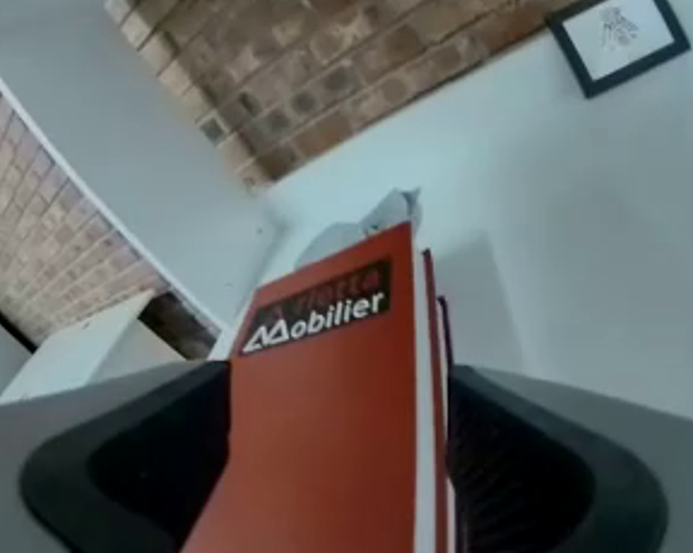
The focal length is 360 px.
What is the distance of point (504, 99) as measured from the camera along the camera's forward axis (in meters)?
0.427

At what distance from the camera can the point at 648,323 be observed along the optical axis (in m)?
0.196

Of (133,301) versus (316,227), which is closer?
(316,227)

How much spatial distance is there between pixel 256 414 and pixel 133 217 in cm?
32.8

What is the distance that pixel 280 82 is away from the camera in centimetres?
54.2

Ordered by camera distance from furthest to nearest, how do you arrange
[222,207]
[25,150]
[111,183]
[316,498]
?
[25,150]
[222,207]
[111,183]
[316,498]

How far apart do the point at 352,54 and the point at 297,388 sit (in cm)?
48.8

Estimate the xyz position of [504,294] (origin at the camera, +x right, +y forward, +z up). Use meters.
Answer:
(0.125, 0.283, -0.017)

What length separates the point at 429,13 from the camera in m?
0.428

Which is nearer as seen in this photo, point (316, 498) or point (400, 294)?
point (316, 498)

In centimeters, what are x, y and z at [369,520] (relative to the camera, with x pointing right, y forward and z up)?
(1.0, 14.6, -10.3)

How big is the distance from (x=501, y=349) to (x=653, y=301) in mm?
106

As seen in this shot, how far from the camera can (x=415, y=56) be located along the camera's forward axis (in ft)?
1.568

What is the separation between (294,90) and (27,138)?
79.5 centimetres

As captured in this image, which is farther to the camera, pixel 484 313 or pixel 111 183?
pixel 111 183

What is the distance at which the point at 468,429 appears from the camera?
8.0 cm

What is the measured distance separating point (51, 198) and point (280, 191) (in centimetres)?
79.7

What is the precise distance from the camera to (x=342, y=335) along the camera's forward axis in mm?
235

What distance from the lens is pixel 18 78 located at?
30.2 centimetres

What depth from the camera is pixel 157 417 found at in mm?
68

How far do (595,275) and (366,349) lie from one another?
6.85 inches

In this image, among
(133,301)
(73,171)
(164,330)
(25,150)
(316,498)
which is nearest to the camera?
(316,498)

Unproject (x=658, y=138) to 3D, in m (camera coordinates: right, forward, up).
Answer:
(0.296, 0.267, 0.114)
